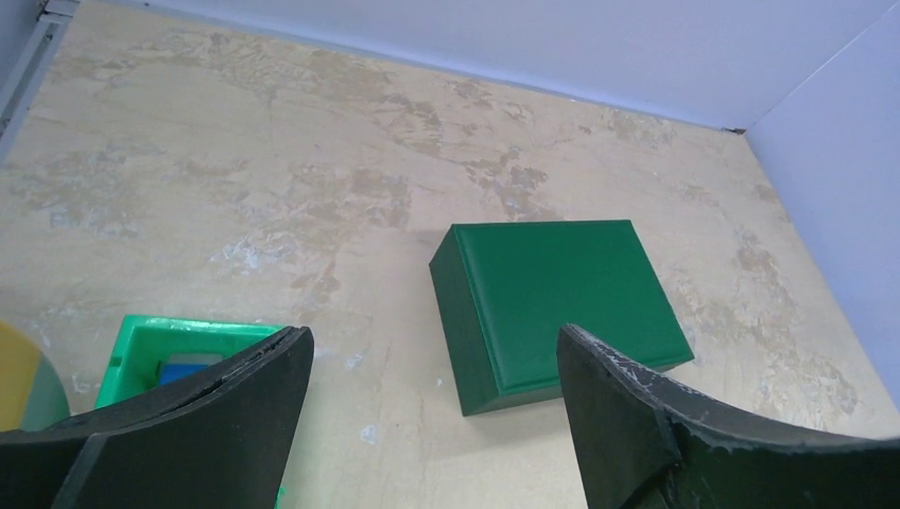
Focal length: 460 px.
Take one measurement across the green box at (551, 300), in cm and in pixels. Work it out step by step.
Actual size ≈ 23.5 cm
Opposite edges: (442, 325), (655, 277)
Size in pixels = sqrt((655 - 442)^2 + (325 - 277)^2) = 218 px
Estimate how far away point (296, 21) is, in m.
0.64
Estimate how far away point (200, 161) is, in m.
0.49
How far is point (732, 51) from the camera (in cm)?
76.5
